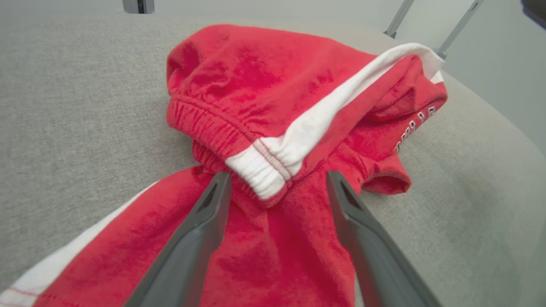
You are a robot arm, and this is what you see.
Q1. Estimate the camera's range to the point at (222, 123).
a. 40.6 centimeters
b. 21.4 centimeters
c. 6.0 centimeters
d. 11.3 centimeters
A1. d

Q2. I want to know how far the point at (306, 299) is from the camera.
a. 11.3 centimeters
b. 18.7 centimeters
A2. a

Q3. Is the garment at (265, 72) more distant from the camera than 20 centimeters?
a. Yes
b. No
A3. b

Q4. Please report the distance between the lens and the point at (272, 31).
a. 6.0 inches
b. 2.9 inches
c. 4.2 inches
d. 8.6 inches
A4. a

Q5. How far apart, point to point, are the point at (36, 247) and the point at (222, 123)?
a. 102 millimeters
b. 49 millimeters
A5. a

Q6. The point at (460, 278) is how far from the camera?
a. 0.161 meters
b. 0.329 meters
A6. a

